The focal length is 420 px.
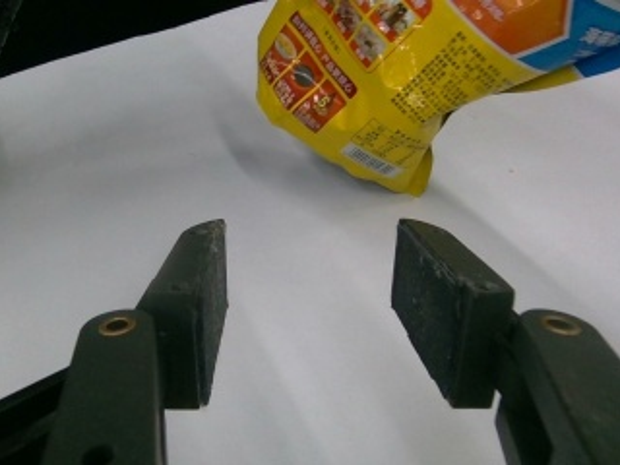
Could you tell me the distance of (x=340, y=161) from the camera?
23.1 centimetres

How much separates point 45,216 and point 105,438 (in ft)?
0.800

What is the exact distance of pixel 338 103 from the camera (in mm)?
207

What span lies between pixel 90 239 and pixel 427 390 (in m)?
0.195

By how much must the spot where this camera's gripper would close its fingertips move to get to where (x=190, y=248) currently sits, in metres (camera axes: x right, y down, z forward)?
(-0.026, -0.003, -0.024)

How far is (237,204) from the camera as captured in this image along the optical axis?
25.1 centimetres

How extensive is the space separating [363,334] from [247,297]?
6.0cm

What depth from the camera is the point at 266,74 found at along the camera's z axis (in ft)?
0.731

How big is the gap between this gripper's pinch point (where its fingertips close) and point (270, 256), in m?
0.117

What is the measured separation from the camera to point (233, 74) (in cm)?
33.7

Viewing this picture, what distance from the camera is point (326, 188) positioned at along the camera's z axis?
0.259 metres

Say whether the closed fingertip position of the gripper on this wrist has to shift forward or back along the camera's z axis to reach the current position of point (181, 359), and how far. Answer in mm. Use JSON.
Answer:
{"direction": "back", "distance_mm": 40}

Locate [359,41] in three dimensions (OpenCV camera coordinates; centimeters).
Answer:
(2.2, -8.5, 18.9)

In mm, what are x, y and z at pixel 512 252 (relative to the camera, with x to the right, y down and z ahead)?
(106, 11, 229)

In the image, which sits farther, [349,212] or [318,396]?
[349,212]

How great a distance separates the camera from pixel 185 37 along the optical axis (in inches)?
14.71

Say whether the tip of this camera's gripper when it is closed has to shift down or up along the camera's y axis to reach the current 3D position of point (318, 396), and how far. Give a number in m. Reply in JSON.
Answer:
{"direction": "down", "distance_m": 0.064}

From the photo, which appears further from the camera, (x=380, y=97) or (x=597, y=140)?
(x=597, y=140)

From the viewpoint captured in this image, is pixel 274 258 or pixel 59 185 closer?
pixel 274 258

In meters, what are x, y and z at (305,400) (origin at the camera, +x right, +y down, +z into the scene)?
(-0.002, 0.072, 0.180)

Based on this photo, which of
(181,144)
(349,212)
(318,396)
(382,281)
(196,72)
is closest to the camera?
(318,396)

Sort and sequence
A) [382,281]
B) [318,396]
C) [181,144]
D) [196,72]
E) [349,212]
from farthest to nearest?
[196,72]
[181,144]
[349,212]
[382,281]
[318,396]

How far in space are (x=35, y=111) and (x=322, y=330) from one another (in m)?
0.280

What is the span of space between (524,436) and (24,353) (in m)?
0.213

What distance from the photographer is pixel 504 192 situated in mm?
257

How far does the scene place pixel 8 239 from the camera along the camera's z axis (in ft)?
0.768

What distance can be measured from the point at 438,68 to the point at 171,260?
5.67 inches
